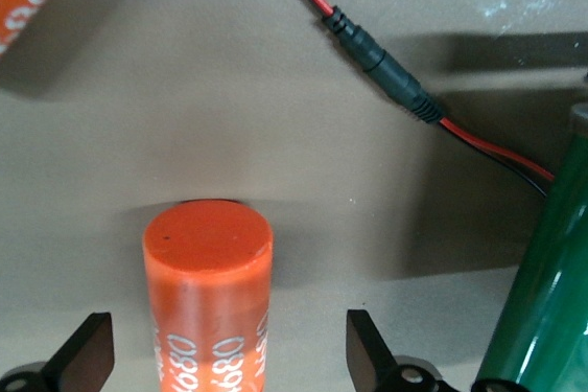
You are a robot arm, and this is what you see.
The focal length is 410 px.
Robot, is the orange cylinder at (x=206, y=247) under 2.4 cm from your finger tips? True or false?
False
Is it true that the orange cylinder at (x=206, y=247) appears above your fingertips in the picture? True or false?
True
